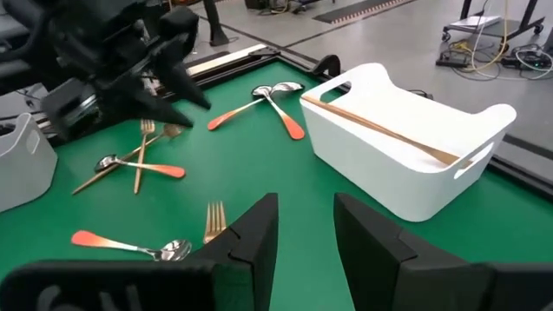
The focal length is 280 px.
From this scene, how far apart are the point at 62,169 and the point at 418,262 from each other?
0.56 m

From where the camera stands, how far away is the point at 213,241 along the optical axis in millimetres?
67

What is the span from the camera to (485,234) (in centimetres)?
26.4

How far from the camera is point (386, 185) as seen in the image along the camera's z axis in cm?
28.0

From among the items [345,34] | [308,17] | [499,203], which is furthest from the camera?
[308,17]

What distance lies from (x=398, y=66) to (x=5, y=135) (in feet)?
8.80

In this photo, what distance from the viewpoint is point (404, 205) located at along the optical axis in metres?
0.27

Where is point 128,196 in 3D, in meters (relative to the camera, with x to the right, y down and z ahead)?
(-0.202, 0.056, 0.387)

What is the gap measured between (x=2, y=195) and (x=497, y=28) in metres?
3.32

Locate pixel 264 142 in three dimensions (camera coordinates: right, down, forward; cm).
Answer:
(-1.8, -2.1, 43.7)

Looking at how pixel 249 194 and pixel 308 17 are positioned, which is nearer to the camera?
pixel 249 194

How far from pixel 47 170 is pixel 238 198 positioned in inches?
12.63

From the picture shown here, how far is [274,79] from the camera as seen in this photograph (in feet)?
1.98

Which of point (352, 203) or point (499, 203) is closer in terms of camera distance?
point (352, 203)

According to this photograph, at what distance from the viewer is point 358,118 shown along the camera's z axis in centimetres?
34.4

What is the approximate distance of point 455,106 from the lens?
1.93 metres

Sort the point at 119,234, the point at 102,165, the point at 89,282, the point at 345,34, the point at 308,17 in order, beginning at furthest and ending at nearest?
the point at 308,17 → the point at 345,34 → the point at 102,165 → the point at 119,234 → the point at 89,282

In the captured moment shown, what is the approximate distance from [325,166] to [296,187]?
5.1 centimetres

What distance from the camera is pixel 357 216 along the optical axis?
0.08 meters

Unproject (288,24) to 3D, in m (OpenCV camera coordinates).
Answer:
(0.177, -1.876, 4.042)

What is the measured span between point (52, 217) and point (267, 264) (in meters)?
0.43

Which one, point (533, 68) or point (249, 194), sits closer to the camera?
point (249, 194)

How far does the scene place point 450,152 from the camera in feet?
1.11
